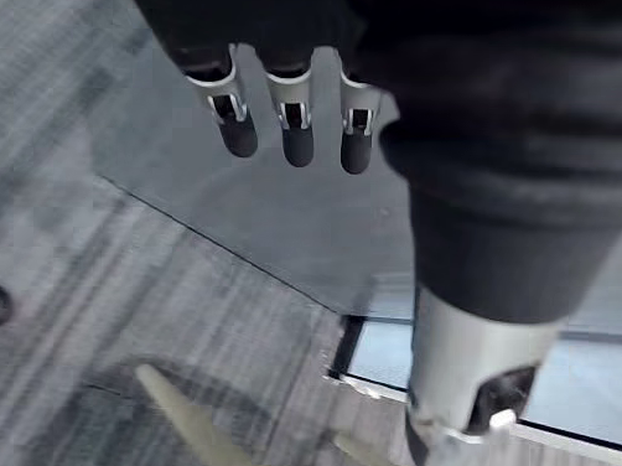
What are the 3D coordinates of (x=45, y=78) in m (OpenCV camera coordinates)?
(-0.387, -0.225, 0.582)

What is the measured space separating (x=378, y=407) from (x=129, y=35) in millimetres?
859

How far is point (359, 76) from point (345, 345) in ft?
2.448

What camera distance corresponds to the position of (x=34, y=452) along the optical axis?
51.4cm

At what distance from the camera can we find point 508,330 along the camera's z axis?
0.088 meters

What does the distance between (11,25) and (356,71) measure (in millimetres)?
716

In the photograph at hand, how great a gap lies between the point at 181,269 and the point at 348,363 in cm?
35.9

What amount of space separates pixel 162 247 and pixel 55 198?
0.157 metres

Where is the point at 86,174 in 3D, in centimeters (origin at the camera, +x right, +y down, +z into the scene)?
(-33.5, -8.8, 59.2)

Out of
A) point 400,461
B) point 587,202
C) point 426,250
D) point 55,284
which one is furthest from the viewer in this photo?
point 400,461

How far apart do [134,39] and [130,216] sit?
11.77 inches

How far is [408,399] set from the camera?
5.21 inches

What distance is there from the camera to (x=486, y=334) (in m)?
0.091

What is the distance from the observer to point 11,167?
54.8 cm

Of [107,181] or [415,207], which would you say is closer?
[415,207]

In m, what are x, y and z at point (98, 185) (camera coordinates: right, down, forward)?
(-0.320, -0.072, 0.597)

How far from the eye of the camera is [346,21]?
0.205 ft

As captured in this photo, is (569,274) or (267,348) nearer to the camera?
(569,274)

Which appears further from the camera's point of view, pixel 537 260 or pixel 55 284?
pixel 55 284

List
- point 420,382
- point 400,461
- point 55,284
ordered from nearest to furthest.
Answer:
point 420,382 < point 55,284 < point 400,461

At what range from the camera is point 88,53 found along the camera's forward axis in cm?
61.5

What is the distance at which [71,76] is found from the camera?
599 millimetres

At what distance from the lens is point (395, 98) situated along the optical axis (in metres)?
0.063
